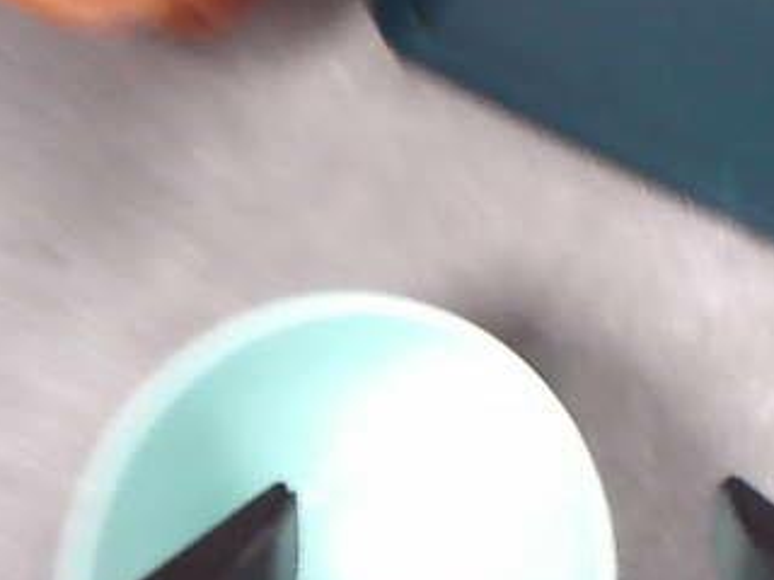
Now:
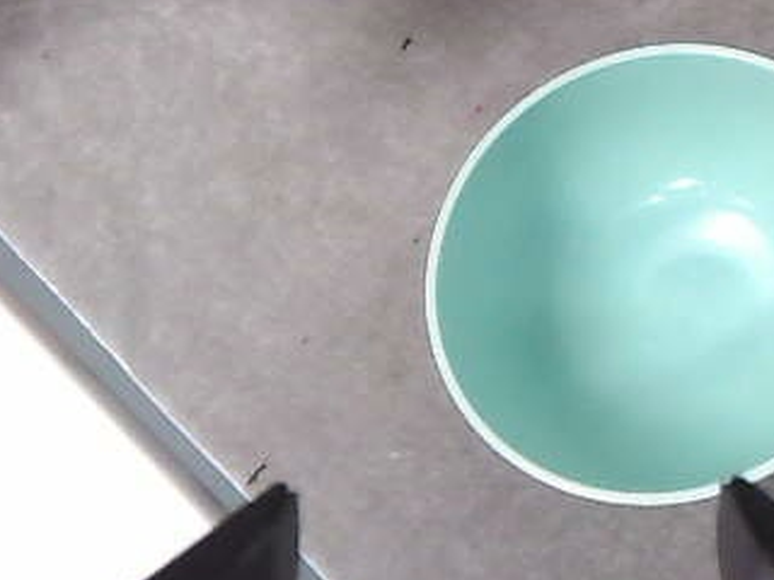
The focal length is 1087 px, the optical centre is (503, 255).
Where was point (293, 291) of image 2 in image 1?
out of view
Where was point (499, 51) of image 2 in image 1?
[164, 268]
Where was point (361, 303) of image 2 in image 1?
out of view
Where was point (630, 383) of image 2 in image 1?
out of view
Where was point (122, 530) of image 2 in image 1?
out of view
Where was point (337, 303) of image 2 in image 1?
out of view
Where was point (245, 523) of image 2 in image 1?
on the gripper
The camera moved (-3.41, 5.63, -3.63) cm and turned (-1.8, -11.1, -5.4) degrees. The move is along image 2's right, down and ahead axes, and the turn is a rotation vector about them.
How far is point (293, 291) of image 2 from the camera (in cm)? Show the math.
Same point in image 1: out of view, so can't triangulate
Estimated depth ≈ 36.8 cm
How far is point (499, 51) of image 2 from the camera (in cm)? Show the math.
Same point in image 1: (164, 268)
Lens distortion: small
With the camera's turn undone = (164, 268) rotated by (1.8, 11.1, 5.4) degrees = (386, 213)
Parallax in y = 213 - 51 = 162 px
Pixels from centre = 213 - 255 = -42 px
Depth = (focal length × move down - pixels from centre × move ahead) / parallax = (1087 × 5.63 - (-42) × (-3.63)) / 162 = (6119.81 - 152.46) / 162 = 5967.35 / 162 = 36.8 cm
